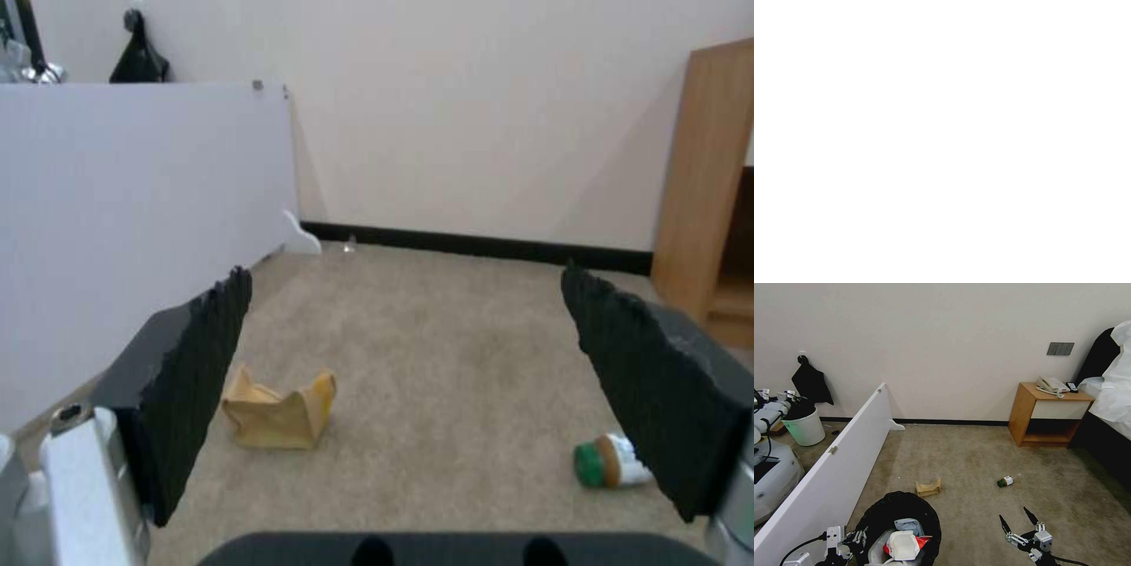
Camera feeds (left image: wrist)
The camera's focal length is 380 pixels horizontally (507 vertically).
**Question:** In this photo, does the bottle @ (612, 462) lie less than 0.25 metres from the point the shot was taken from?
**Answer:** Nope.

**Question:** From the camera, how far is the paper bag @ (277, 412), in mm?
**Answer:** 552

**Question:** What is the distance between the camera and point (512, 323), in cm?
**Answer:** 87.0

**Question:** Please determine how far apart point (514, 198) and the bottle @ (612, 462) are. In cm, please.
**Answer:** 73.1

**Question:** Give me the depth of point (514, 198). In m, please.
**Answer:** 1.123

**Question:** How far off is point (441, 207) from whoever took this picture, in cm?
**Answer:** 120.5

